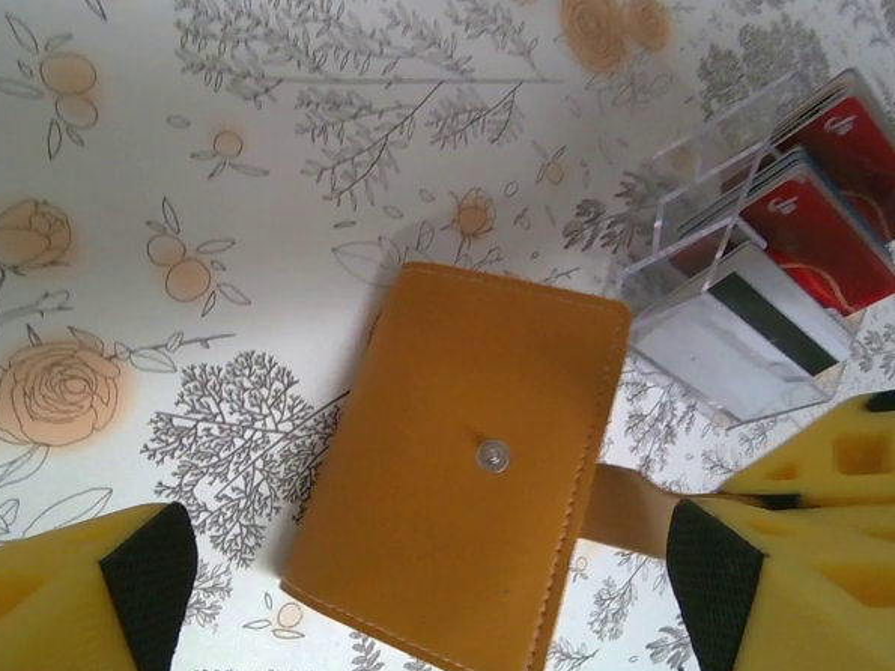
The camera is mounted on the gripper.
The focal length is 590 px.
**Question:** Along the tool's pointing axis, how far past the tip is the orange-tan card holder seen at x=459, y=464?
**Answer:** 5.3 cm.

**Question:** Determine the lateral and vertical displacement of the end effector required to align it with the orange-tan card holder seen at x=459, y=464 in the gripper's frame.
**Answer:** Right 0.9 cm, then down 3.2 cm.

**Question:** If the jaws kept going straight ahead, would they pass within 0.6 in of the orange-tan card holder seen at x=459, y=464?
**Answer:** No.

